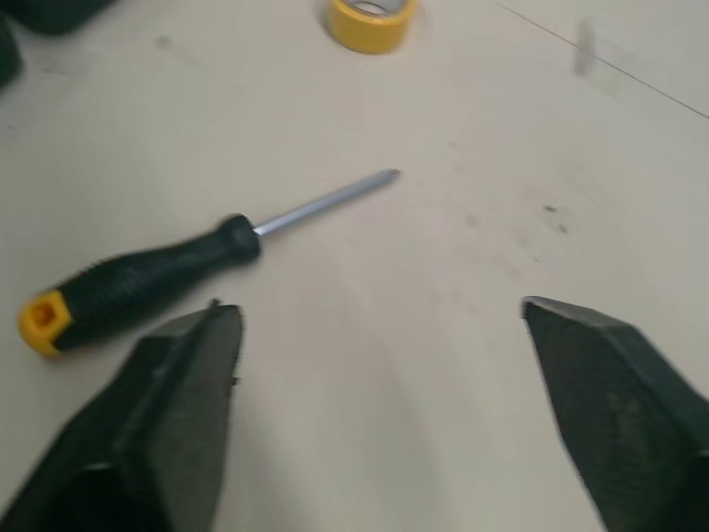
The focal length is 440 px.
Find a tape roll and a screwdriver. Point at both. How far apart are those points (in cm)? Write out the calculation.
Tape roll: pixel (370, 27), depth ≈ 20.6 cm
Screwdriver: pixel (129, 287), depth ≈ 14.3 cm
Difference in the image plane ≈ 14.7 cm
Depth difference = 20.6 - 14.3 = 6.3 cm
Distance = sqrt(difference in the image plane^2 + depth difference^2) = sqrt(14.7^2 + 6.3^2) = 16.0 cm
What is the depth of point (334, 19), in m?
0.213
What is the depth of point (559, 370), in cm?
8.3
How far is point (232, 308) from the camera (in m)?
0.095
